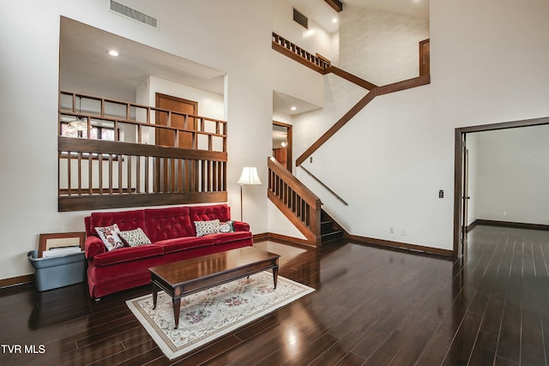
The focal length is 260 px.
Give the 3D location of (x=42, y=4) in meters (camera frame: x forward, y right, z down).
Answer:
(3.51, -3.13, -2.41)

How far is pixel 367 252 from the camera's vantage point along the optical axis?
4.95 meters

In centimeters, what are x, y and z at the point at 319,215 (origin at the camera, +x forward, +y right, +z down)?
(539, 93, 68)

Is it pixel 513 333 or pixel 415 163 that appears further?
pixel 415 163

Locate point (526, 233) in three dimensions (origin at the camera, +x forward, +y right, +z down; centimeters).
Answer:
(672, 651, 131)

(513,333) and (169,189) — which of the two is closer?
(513,333)

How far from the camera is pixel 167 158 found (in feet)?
15.5

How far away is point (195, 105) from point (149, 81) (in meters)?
1.14

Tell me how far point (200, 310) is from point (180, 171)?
9.60 feet

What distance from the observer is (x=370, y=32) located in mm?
7992

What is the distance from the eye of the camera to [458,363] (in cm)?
189

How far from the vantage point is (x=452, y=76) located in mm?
4762

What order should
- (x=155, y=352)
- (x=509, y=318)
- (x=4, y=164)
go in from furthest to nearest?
(x=4, y=164), (x=509, y=318), (x=155, y=352)

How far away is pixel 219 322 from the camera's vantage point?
244cm

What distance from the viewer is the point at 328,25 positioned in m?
9.16

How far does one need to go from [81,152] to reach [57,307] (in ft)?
6.92

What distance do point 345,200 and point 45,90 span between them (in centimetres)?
583

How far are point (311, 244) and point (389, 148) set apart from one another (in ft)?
8.60

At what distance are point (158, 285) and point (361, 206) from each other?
466 centimetres

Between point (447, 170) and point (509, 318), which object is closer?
point (509, 318)

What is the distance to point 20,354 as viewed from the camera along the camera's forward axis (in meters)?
1.98

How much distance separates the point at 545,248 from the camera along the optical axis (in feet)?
17.3

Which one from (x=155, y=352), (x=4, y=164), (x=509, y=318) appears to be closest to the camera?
(x=155, y=352)
